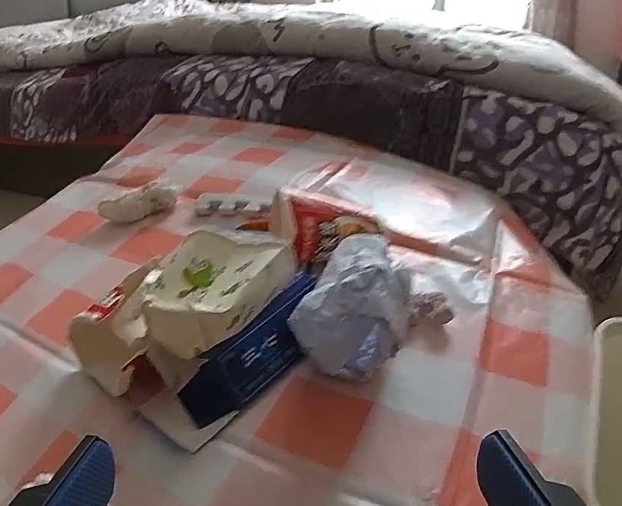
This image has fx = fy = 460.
Distance between the blister strip at <232, 205> and the crumpled pale-blue paper ball at <358, 320> please
A: 264 centimeters
B: 26 centimeters
C: 56 centimeters
D: 121 centimeters
B

Does the camera see the spot at <186, 454> at a greater distance than the bed at <378, 75>?
A: Yes
B: No
B

Which is nearest the camera out of the blister strip at <232, 205> and the flattened blue carton at <248, 357>?
A: the flattened blue carton
B: the blister strip
A

